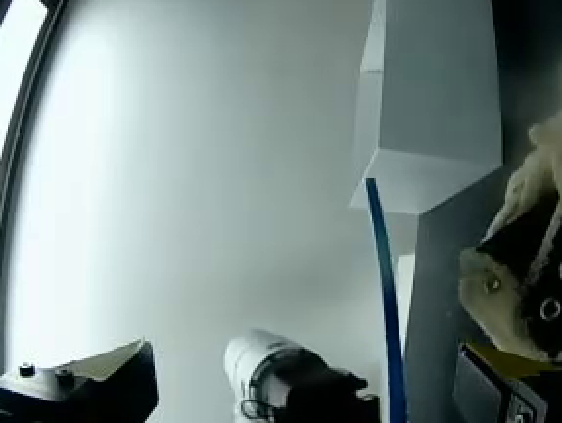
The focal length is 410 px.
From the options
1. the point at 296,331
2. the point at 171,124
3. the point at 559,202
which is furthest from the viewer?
the point at 171,124

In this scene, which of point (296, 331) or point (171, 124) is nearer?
point (296, 331)

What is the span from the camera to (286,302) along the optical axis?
165.0 centimetres

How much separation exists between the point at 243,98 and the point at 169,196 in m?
0.539

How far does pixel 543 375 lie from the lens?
0.076 m

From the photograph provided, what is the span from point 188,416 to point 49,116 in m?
1.614

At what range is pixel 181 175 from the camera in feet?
5.771

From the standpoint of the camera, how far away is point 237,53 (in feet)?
5.969

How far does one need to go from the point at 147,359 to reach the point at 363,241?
5.232 feet

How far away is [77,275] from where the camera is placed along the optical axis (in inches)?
68.60

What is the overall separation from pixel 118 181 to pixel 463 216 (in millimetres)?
1613

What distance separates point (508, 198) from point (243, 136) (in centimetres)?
161.1

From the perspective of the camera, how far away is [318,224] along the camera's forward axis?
1683 millimetres

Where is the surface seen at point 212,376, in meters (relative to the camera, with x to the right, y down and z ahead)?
(-0.296, 0.695, 1.629)

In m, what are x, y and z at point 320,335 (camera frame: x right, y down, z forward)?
(0.154, 0.505, 1.621)

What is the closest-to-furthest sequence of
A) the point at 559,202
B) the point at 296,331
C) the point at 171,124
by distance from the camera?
the point at 559,202, the point at 296,331, the point at 171,124

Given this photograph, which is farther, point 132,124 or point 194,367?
point 132,124

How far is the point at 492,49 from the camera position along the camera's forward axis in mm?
418

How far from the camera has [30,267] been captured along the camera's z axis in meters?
1.767

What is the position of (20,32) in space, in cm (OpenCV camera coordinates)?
(-132.2, -88.1, 162.4)

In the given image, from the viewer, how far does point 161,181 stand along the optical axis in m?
1.763

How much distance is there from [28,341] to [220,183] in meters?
1.276
